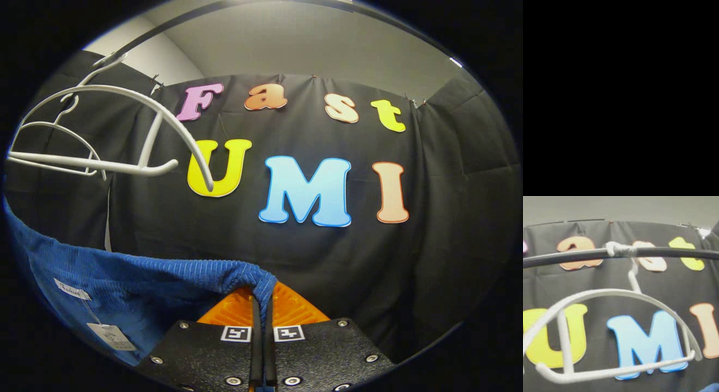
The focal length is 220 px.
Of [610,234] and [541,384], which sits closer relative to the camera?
[541,384]

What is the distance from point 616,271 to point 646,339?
40.9 cm

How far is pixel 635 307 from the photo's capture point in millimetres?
1025

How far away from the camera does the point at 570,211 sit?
265.4 cm

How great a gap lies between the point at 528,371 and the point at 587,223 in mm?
1018

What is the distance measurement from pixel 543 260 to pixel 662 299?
86.2 cm

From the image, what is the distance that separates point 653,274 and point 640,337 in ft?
1.334

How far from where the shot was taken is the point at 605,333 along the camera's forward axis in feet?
3.054

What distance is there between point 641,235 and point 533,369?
3.514 feet

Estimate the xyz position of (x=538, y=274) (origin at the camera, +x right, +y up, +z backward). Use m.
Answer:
(-0.400, 0.113, -1.014)

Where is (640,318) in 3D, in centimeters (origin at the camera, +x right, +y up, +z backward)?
(9.2, -11.6, -100.3)

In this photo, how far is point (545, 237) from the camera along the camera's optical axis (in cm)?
114.5

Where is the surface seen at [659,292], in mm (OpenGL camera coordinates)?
(204, 21, -1112)

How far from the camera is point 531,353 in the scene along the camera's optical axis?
787 millimetres

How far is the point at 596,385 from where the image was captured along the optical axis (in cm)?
78.2

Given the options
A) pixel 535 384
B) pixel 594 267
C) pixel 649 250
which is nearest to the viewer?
pixel 649 250

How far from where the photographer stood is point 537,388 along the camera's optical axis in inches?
27.92

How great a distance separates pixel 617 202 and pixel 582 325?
90.22 inches

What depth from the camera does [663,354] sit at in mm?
920

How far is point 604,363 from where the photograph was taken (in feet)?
2.825

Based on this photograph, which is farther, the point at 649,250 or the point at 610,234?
the point at 610,234

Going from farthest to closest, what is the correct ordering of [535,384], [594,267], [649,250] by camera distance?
1. [594,267]
2. [535,384]
3. [649,250]

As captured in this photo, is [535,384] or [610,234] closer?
[535,384]
